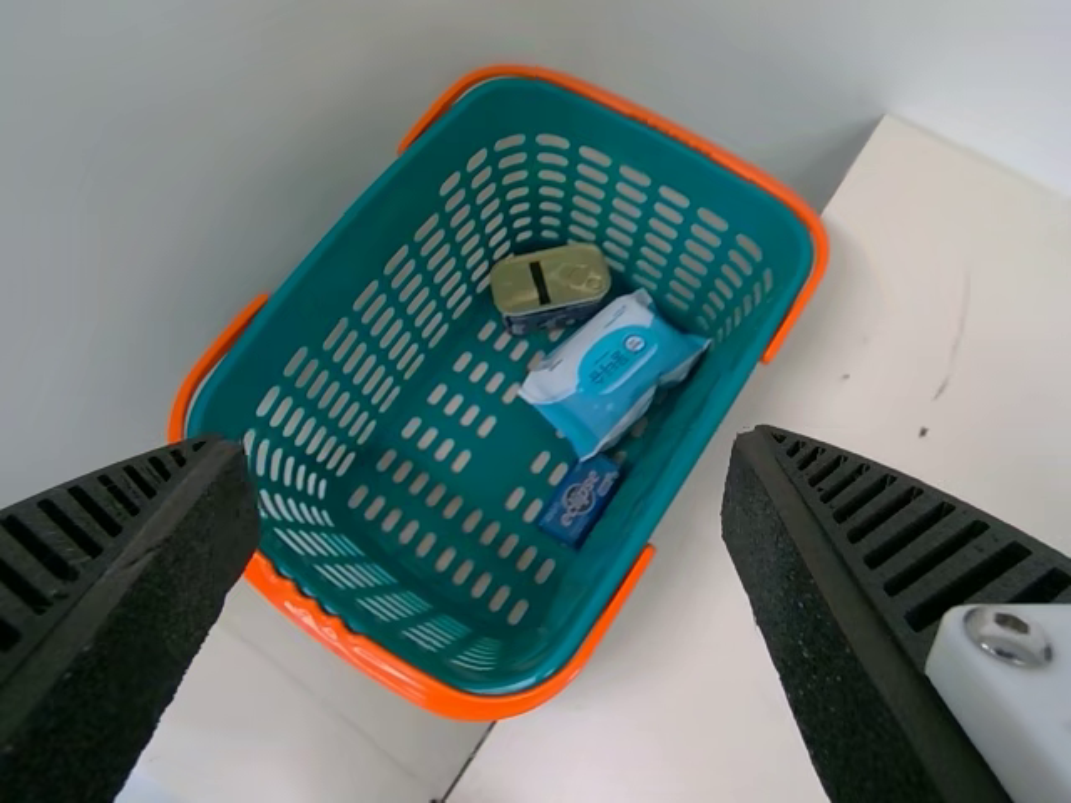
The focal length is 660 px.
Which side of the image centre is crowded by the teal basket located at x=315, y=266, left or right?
Left.

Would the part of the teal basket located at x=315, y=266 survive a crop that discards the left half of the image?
No.

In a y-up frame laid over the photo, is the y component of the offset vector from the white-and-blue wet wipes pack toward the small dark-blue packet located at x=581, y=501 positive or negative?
Negative.

